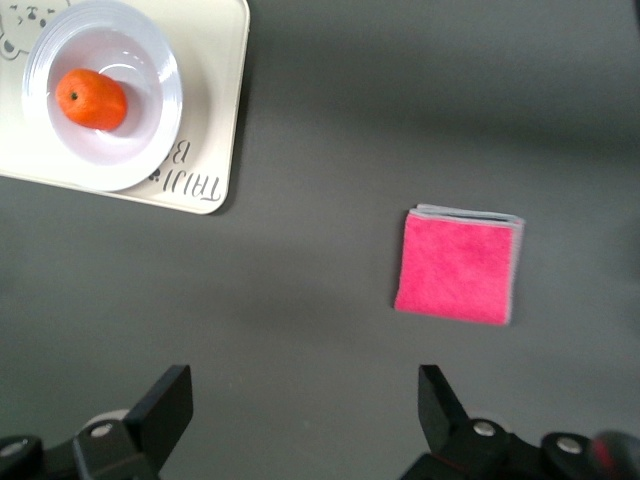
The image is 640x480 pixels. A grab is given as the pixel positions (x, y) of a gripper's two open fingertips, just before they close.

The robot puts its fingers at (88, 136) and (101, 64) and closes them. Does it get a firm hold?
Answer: Yes

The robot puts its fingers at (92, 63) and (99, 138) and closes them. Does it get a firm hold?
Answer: Yes

